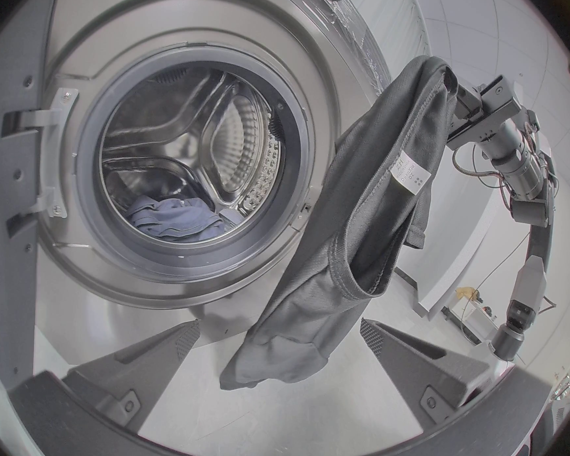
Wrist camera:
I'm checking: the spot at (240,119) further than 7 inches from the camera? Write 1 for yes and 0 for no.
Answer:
1
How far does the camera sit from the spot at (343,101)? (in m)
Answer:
Depth: 0.239 meters.
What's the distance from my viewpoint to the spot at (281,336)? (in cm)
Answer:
I'd say 19.6 centimeters.
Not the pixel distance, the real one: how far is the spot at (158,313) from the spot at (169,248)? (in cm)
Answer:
Approximately 12.5 centimeters.
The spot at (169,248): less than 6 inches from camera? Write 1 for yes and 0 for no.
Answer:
0
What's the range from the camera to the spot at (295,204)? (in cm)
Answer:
31.6 centimeters.
